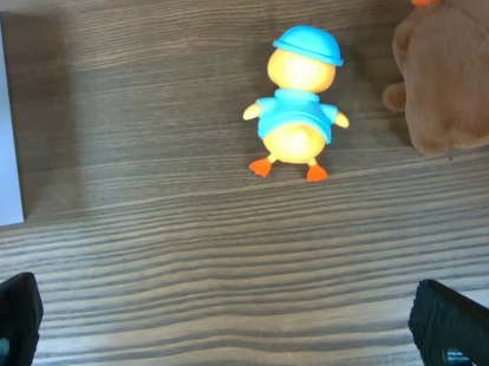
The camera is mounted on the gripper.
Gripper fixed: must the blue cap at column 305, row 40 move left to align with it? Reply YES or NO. YES
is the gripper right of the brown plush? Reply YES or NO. NO
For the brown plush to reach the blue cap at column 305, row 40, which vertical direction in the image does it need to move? up
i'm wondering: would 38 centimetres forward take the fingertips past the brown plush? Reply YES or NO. YES
